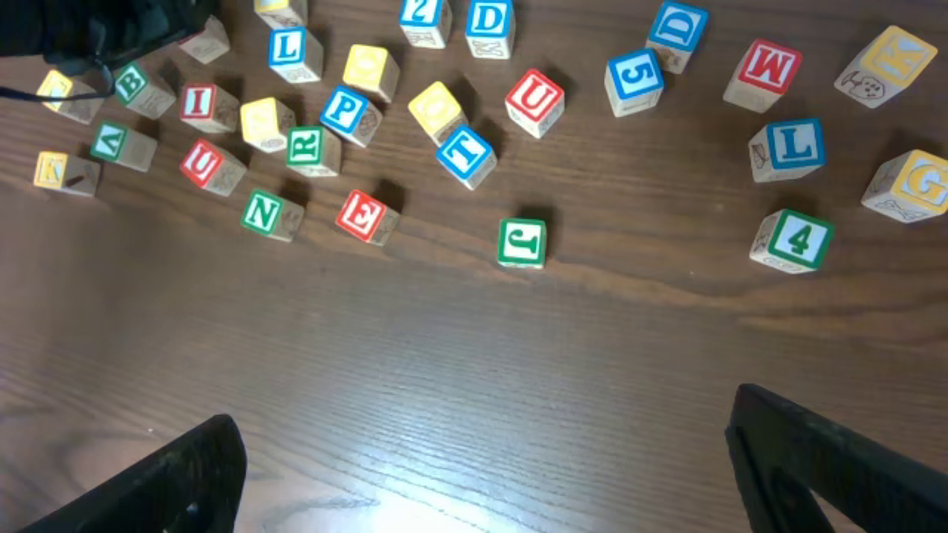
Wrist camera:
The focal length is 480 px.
**Question:** Where does the cube at (907, 193) sit, left or right, with respect to the gripper? Answer in JSON.
**Answer:** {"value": "right"}

**Question:** What's the left/right, up/down, in/out move that gets the jaws onto the blue-lettered block at (350, 117)? Report lengths in m. Answer in JSON. Use signs: + is left and up and forward.
**Answer:** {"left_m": 0.090, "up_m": 0.023, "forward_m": 0.294}

**Question:** How far must you still advance to be level with the cube at (907, 193)? Report lengths in m. Answer in JSON.
**Answer:** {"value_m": 0.201}

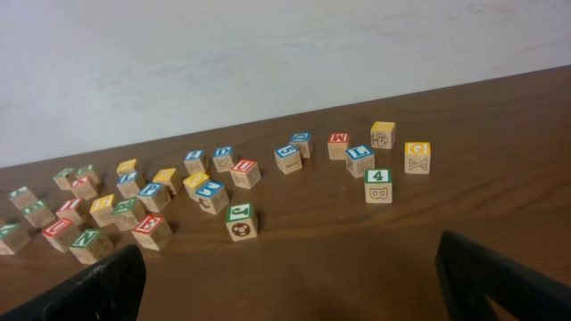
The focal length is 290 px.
**Question:** Where does the cube at (241, 218) sit, left or right, with respect to the gripper? Answer in JSON.
**Answer:** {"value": "left"}

**Question:** How far must you still advance to be level with the block at (417, 148)? Report lengths in m. Answer in JSON.
**Answer:** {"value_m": 0.274}

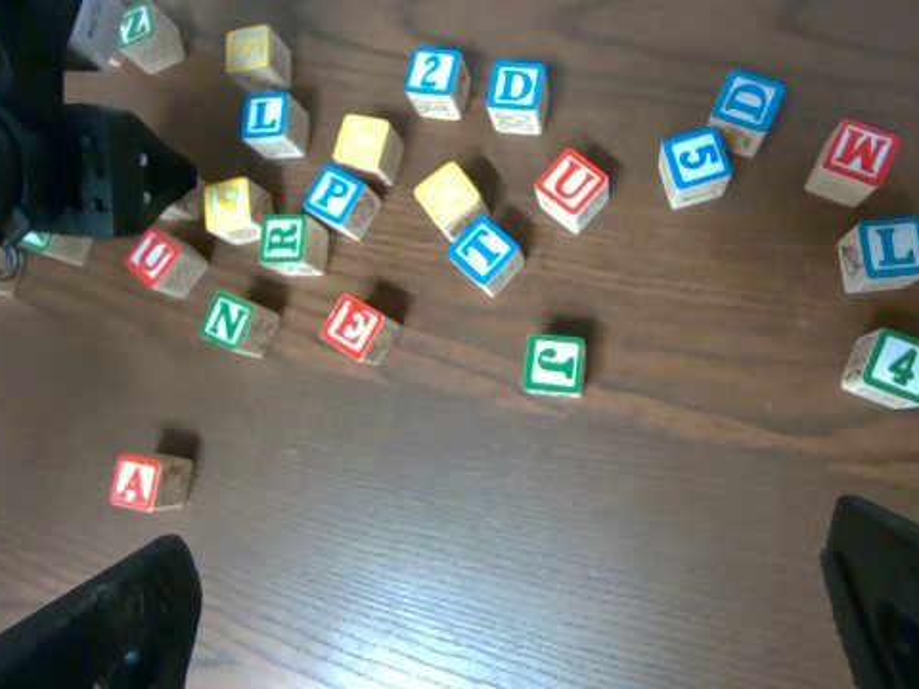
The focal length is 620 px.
**Question:** Where does the cube at (893, 366) sit, left or right, with respect to the gripper? Answer in JSON.
**Answer:** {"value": "right"}

**Question:** How far must you still advance to be level with the cube at (893, 366)? Report lengths in m. Answer in JSON.
**Answer:** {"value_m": 0.195}

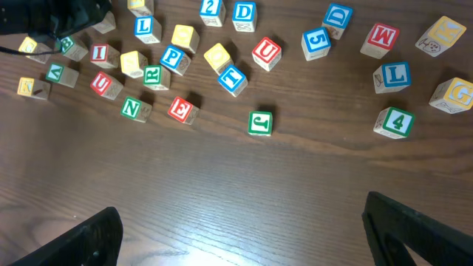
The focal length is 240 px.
**Question:** Where does the blue-lettered block at (315, 39) sit, left or right, with respect to the gripper? Answer in JSON.
**Answer:** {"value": "right"}

**Question:** How far must you still advance to be level with the blue-lettered block at (315, 39)? Report lengths in m. Answer in JSON.
**Answer:** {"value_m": 0.269}

